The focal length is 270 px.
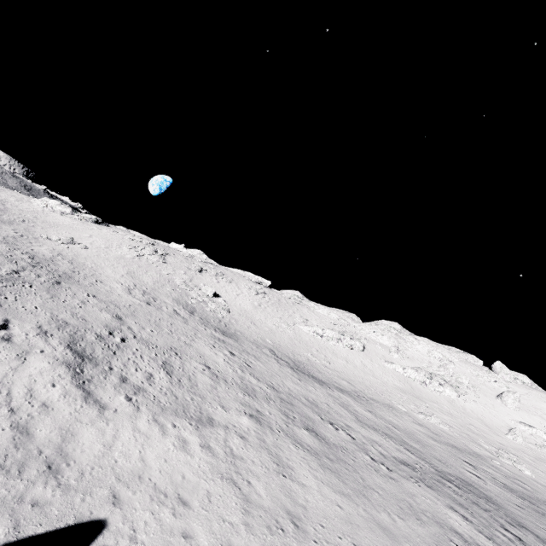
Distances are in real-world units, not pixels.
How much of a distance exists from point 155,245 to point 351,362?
45.0m

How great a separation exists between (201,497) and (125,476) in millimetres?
2689

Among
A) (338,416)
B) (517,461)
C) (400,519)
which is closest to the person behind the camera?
(400,519)

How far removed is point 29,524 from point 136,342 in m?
12.9

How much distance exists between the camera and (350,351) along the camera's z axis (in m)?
48.6

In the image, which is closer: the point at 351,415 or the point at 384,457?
the point at 384,457

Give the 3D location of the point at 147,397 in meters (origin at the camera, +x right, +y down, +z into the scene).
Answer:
(-6.41, 6.37, 13.91)

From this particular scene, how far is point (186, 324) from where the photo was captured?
28.9 m

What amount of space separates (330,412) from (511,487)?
57.0ft

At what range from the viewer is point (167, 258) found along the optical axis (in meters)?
51.3

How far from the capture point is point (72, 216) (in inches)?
2179

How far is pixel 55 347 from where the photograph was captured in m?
14.5

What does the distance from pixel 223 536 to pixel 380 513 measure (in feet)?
24.7

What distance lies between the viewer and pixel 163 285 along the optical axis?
3997 cm

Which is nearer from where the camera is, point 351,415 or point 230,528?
point 230,528

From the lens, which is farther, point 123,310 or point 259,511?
point 123,310

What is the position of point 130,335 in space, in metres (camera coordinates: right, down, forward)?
(-10.32, 4.56, 19.84)

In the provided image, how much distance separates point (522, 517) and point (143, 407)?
23996mm

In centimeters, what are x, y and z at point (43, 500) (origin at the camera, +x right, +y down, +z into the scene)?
(-631, 627, 752)

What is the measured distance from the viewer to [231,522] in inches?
352

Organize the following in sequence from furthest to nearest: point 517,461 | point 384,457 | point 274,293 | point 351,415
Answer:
1. point 274,293
2. point 517,461
3. point 351,415
4. point 384,457

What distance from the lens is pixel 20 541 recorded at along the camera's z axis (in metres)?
6.45

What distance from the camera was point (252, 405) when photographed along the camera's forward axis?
17422mm
